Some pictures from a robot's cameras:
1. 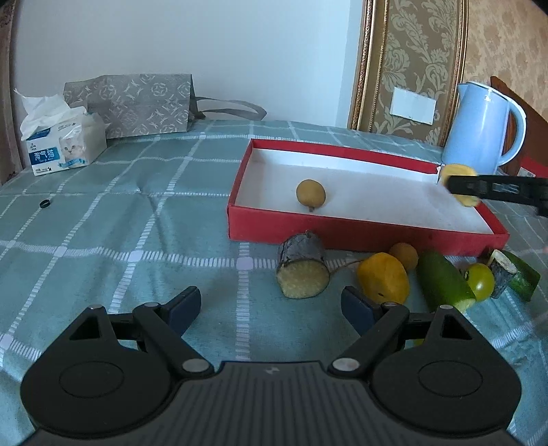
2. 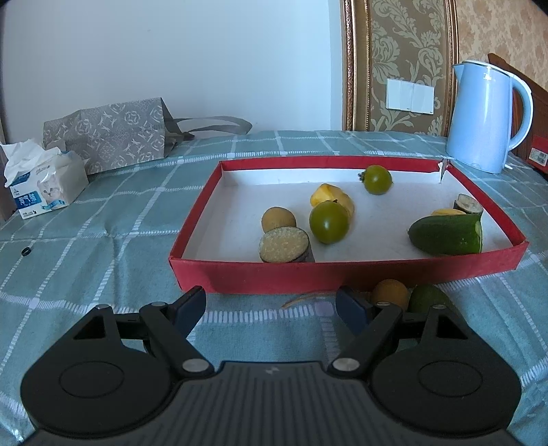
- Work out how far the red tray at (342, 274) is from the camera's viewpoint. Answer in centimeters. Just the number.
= 16.0
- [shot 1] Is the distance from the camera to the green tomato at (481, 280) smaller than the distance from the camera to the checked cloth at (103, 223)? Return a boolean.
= True
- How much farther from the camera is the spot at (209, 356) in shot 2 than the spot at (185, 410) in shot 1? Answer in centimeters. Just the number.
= 9.8
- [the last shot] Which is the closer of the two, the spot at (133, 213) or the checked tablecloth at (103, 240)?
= checked tablecloth at (103, 240)
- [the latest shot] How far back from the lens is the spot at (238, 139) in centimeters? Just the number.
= 51.6
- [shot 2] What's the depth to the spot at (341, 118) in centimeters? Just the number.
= 63.6
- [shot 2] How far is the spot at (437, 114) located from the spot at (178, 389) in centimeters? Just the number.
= 89.4
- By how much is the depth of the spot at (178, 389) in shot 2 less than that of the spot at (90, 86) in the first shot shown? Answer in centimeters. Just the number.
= 30.7
